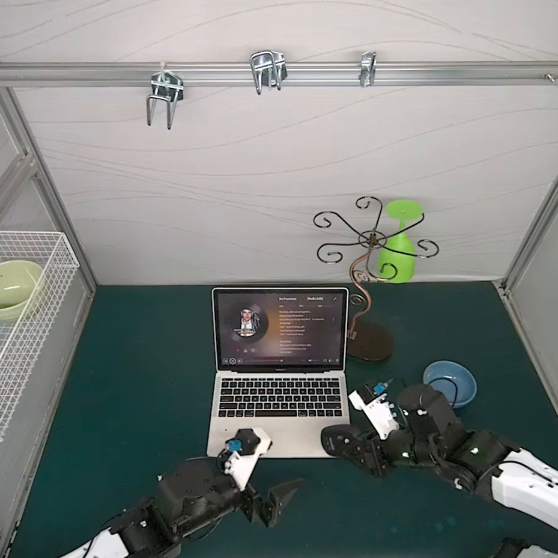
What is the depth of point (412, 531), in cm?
82.6
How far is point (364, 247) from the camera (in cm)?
87.6
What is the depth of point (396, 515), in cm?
83.9
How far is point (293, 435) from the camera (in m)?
0.975
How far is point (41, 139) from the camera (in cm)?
94.9
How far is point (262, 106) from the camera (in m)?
0.903
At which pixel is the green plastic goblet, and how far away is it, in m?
(396, 259), 0.980 m
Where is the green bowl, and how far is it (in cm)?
(1, 291), 74.9 cm
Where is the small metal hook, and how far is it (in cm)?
(367, 68), 80.6 cm
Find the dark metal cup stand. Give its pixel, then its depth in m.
(369, 342), 1.106 m
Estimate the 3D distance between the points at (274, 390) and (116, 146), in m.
0.647
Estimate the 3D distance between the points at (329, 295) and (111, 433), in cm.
55.9
